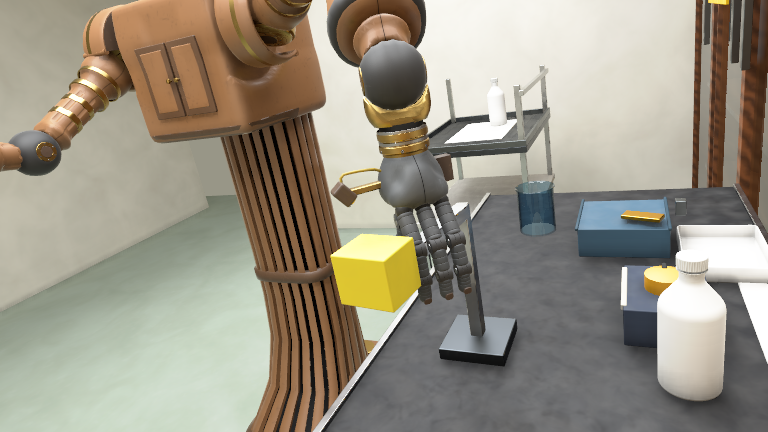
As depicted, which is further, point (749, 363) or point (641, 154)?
point (641, 154)

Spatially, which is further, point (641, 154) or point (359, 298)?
point (641, 154)

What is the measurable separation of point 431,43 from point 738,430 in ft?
9.56

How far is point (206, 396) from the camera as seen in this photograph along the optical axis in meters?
2.22

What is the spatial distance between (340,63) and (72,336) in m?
2.43

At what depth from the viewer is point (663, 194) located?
1.23 metres

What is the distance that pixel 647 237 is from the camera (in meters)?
0.93

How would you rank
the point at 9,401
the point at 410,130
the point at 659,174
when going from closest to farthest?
the point at 410,130 → the point at 9,401 → the point at 659,174

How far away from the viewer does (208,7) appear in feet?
3.40

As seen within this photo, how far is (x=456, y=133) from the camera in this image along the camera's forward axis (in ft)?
7.97

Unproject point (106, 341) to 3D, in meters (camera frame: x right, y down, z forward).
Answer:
(-1.605, 0.726, 2.890)

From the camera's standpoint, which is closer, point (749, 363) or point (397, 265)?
point (397, 265)

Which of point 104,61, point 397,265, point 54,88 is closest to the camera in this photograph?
point 397,265

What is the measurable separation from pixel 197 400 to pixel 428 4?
253.0cm

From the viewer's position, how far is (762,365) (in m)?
0.64

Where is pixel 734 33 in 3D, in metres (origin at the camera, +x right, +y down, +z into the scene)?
(0.920, -0.479, 1.312)

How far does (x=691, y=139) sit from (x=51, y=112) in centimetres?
294.0

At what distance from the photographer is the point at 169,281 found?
3.59 meters

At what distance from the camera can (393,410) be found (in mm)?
683

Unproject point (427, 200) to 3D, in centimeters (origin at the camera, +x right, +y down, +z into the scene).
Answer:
(4.9, -1.7, 56.2)

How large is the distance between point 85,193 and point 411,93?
4.45 m

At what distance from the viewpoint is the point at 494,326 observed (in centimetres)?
79.2

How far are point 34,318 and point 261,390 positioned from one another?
86.88 inches
